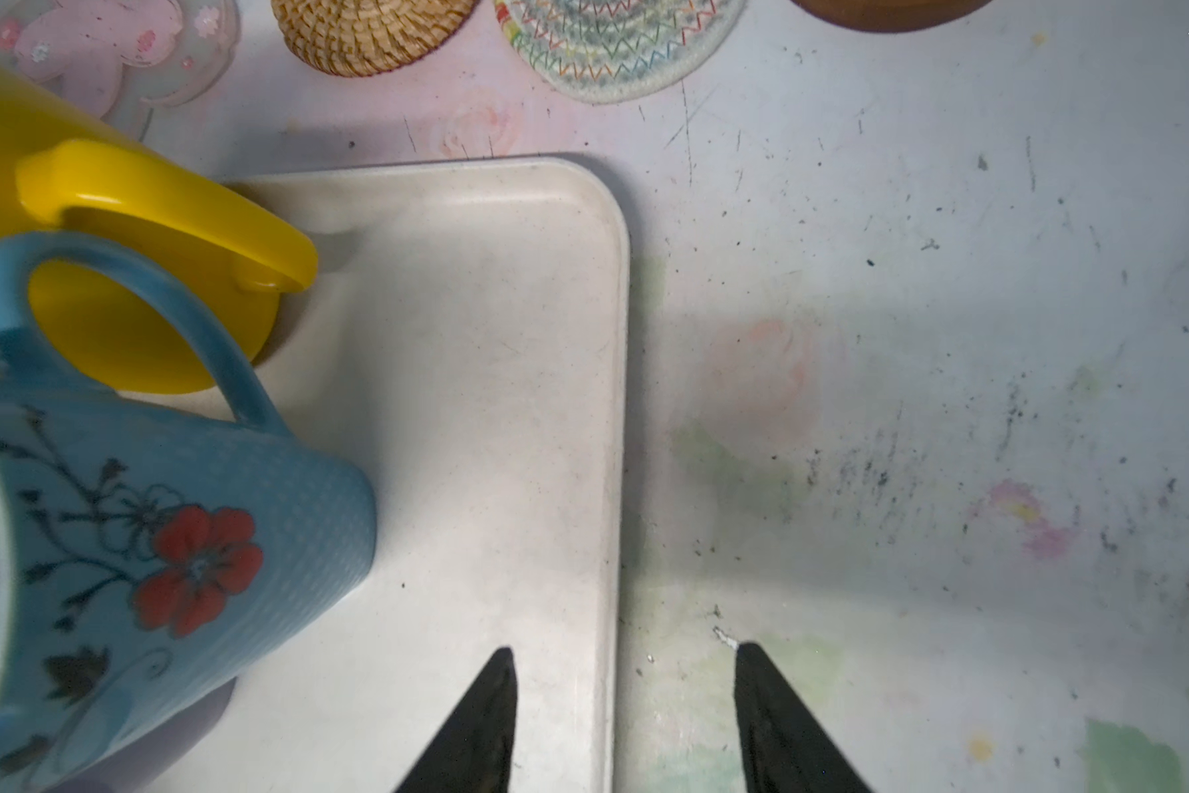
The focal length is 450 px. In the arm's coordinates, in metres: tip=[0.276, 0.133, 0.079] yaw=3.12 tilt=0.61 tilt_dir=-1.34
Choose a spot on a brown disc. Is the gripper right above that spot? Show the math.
Brown disc: pixel (351, 34)
Spot straight below the gripper: (651, 585)
Error right in the image ≈ -0.134 m
Error up in the image ≈ 0.216 m
Image right, in the arm's axes = (cos(yaw), sin(yaw)) = (cos(3.12), sin(3.12)) = (-1.000, 0.022)
Image up, in the arm's axes = (-sin(yaw), cos(yaw)) = (-0.022, -1.000)
Move = error right × image right + error up × image up = -0.134 × (-1.000, 0.022) + 0.216 × (-0.022, -1.000) = (0.129, -0.219) m
Goal = tip + move = (0.276, 0.133) + (0.129, -0.219) = (0.405, -0.086) m
Length of the move = √(0.129² + (-0.219)²) = 0.254 m
Lined up (within 0.02 m)? 0.254 ≥ 0.02, so no
